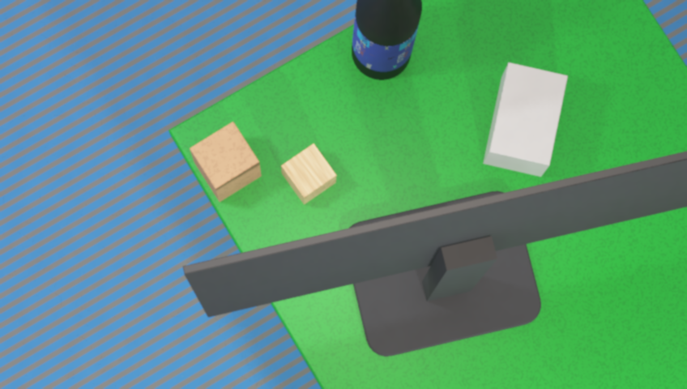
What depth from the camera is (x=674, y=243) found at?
190.9 cm

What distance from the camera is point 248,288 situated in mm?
1584

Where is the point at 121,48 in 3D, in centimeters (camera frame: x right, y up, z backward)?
(-37.3, 24.5, -257.0)

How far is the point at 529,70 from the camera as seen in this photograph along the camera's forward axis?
187.4 centimetres

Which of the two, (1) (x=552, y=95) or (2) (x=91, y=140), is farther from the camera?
(2) (x=91, y=140)

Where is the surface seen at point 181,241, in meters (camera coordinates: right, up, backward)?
(-0.265, -0.076, -2.511)

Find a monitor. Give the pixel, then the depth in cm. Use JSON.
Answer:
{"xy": [450, 252], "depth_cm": 161.6}

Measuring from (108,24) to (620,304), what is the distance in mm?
1090

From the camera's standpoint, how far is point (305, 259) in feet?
4.867

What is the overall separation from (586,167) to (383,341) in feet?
1.111

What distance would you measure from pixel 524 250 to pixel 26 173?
3.228 feet

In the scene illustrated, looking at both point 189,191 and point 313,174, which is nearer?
point 313,174

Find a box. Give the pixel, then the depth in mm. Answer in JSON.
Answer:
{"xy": [226, 161], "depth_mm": 1826}

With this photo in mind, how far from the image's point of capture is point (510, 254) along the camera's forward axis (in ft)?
6.203

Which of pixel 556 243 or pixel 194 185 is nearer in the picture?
pixel 556 243

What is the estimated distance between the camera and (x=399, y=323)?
1.871 metres

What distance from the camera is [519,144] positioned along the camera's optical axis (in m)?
1.856

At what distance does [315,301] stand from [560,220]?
1.228 ft

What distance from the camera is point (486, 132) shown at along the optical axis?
1930 mm
